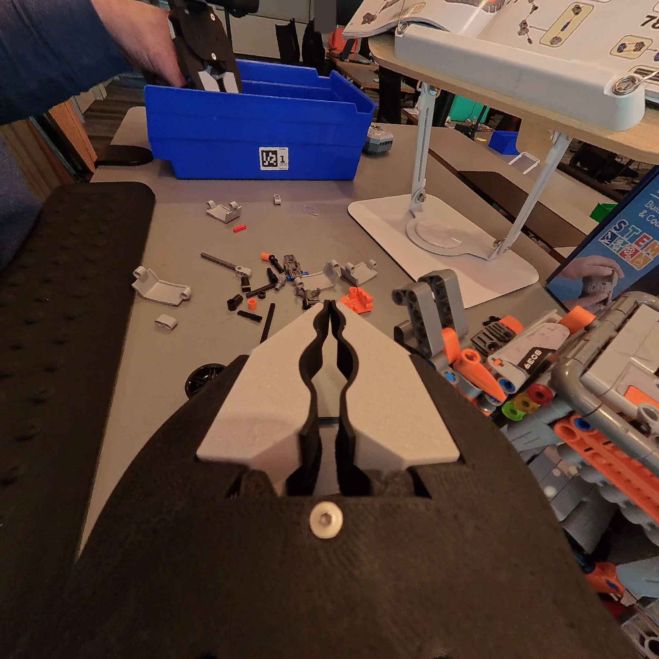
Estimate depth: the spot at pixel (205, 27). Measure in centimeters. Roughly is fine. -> About 34 cm.
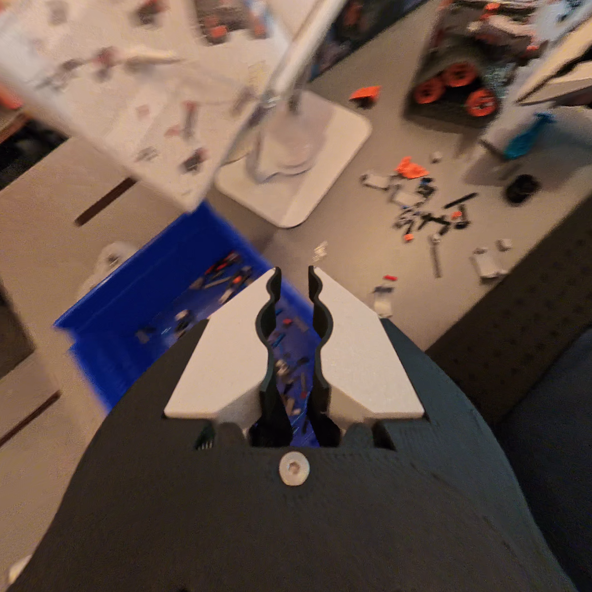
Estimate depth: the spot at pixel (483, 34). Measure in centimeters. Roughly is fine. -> About 29 cm.
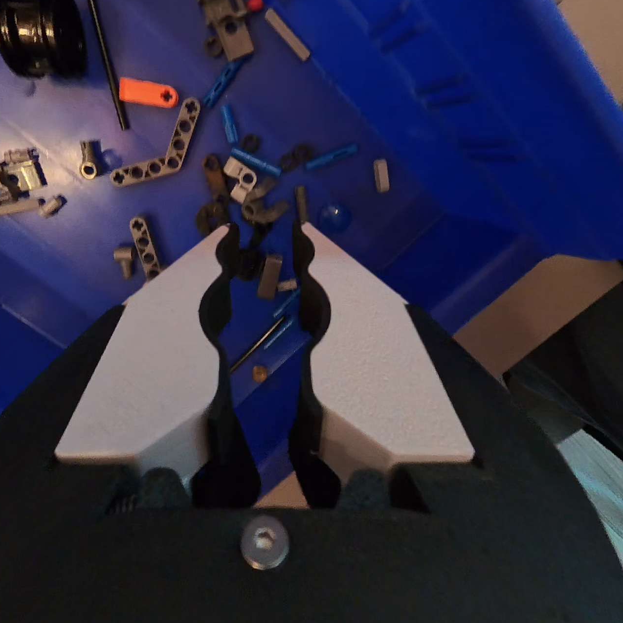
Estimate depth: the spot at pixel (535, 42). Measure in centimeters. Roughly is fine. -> About 8 cm.
